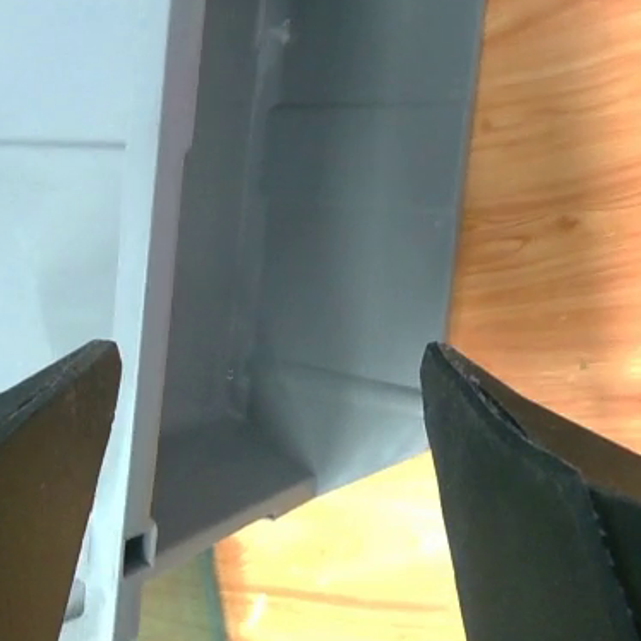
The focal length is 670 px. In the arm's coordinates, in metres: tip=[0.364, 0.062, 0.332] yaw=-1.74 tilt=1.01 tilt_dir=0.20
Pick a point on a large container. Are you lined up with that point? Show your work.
Large container: at (261, 263)
Spot straight below the gripper: (536, 321)
Error right in the image ≈ -0.191 m
Error up in the image ≈ 0.041 m
Image right, in the arm's axes = (cos(yaw), sin(yaw)) = (cos(-1.74), sin(-1.74)) = (-0.168, -0.986)
Image up, in the arm's axes = (-sin(yaw), cos(yaw)) = (0.986, -0.168)
Move = error right · image right + error up · image up = -0.191 · (-0.168, -0.986) + 0.041 · (0.986, -0.168) = (0.073, 0.181) m
Goal = tip + move = (0.364, 0.062) + (0.073, 0.181) = (0.437, 0.243) m
Length of the move = √(0.073² + 0.181²) = 0.195 m
Lined up (within 0.02 m)? 0.195 ≥ 0.02, so no
